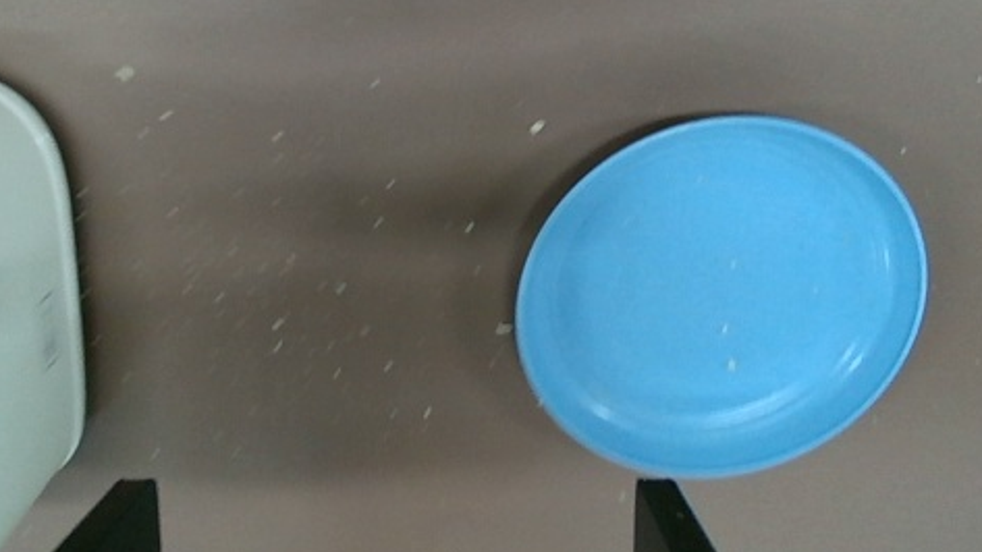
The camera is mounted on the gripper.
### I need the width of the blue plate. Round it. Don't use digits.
twenty centimetres

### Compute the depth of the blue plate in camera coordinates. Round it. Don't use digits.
forty-one centimetres

